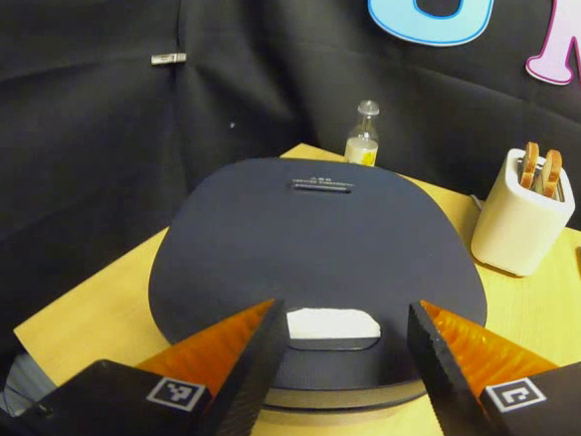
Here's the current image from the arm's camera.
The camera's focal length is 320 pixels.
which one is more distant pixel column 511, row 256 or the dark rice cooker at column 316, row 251 pixel column 511, row 256
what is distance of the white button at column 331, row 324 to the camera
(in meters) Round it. around 0.17 metres
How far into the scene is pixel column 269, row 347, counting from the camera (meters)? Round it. around 0.13 metres
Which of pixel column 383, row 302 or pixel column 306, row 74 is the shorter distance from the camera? pixel column 383, row 302
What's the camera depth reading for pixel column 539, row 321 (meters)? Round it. around 0.35 metres
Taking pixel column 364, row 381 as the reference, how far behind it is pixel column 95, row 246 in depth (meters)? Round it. around 0.68 metres
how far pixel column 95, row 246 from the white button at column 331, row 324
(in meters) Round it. around 0.90 metres
